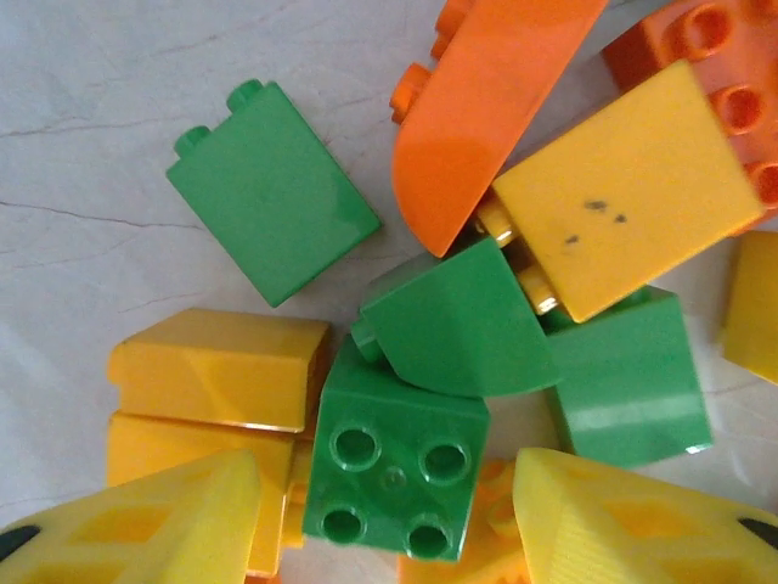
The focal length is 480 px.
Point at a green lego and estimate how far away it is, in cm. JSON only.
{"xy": [396, 490], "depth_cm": 8.7}
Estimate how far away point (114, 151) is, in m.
0.12
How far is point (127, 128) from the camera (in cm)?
11.6
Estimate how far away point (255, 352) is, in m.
0.09
